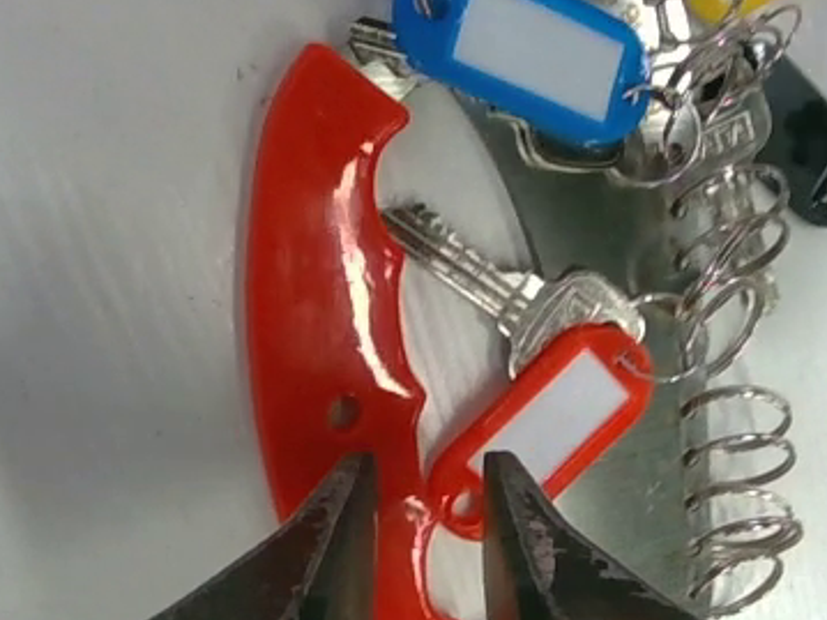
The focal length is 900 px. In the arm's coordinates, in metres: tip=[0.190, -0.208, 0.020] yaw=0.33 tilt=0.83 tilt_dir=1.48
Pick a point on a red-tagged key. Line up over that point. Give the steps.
Red-tagged key: at (579, 395)
Going straight down, the gripper lands at: (403, 456)
Offset right in the picture ~ 0.033 m
Offset up in the picture ~ 0.010 m
Picture right, in the arm's axes = (cos(yaw), sin(yaw)) = (cos(0.33), sin(0.33)) = (0.946, 0.324)
Picture up, in the arm's axes = (-sin(yaw), cos(yaw)) = (-0.324, 0.946)
Move = offset right * picture right + offset up * picture up = 0.033 * (0.946, 0.324) + 0.010 * (-0.324, 0.946) = (0.028, 0.020) m
New position = tip + move = (0.190, -0.208) + (0.028, 0.020) = (0.218, -0.188) m
Length of the move = sqrt(0.028**2 + 0.020**2) = 0.034 m
Lined up to begin with (within 0.02 m)? 0.034 >= 0.02, so no
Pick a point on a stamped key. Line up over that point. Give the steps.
Stamped key: at (528, 307)
Going straight down, the gripper lands at: (403, 456)
Offset right in the picture ~ 0.025 m
Offset up in the picture ~ 0.025 m
Picture right, in the arm's axes = (cos(yaw), sin(yaw)) = (cos(0.33), sin(0.33)) = (0.946, 0.324)
Picture up, in the arm's axes = (-sin(yaw), cos(yaw)) = (-0.324, 0.946)
Move = offset right * picture right + offset up * picture up = 0.025 * (0.946, 0.324) + 0.025 * (-0.324, 0.946) = (0.016, 0.032) m
New position = tip + move = (0.190, -0.208) + (0.016, 0.032) = (0.206, -0.176) m
Length of the move = sqrt(0.016**2 + 0.032**2) = 0.036 m
Lined up to begin with (within 0.02 m)? 0.036 >= 0.02, so no
